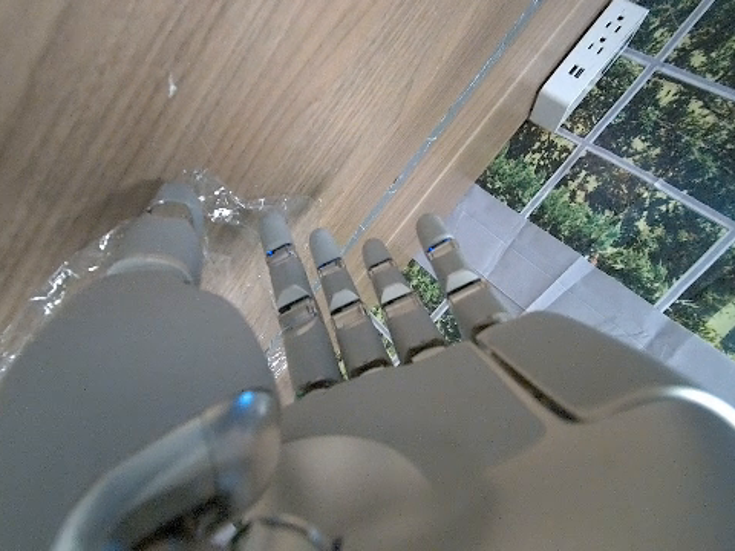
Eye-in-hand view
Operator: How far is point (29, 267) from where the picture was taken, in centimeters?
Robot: Roughly 10.8 cm from the viewpoint.
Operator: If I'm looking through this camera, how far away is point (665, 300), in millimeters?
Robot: Its depth is about 491 mm.
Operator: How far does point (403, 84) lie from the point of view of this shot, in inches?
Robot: 9.1 in, roughly.
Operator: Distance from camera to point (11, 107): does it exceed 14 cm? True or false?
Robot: false
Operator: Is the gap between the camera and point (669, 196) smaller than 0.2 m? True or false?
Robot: false
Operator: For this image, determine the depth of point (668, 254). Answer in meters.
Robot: I'd estimate 0.498 m.
